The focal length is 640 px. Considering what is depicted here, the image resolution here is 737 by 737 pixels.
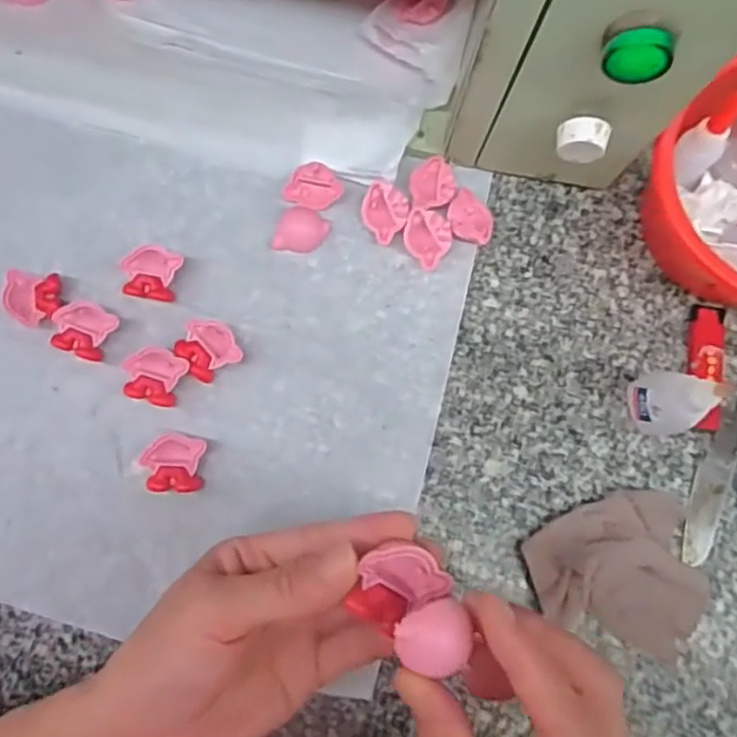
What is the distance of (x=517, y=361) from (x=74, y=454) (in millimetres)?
275

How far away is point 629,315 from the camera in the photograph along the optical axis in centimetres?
41.4

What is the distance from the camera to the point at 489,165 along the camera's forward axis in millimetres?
409

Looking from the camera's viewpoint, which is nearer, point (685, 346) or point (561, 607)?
point (561, 607)

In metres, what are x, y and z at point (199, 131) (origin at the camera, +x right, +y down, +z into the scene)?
(-0.112, -0.157, 0.411)

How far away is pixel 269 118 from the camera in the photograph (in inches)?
16.00

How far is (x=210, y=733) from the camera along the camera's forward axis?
0.790 ft

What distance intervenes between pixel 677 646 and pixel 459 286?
23.7 centimetres

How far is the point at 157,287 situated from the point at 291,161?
119mm

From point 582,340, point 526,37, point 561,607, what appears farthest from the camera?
point 582,340

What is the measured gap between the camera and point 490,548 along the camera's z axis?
0.38 m

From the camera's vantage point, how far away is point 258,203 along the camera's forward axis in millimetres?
409

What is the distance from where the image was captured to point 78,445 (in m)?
0.37

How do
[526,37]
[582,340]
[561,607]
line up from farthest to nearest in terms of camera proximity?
[582,340], [561,607], [526,37]

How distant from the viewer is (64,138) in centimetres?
40.0

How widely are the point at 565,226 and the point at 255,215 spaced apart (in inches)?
7.84

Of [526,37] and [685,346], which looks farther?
[685,346]

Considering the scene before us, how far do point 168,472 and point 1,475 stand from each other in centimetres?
10.5

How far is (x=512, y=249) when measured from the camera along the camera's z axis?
41.5 centimetres

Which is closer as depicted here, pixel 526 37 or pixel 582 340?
pixel 526 37

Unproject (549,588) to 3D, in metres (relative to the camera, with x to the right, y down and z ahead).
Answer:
(0.099, 0.121, 0.370)

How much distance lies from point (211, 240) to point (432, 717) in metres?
0.30

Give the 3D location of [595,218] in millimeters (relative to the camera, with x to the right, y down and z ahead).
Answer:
(144, -97, 423)
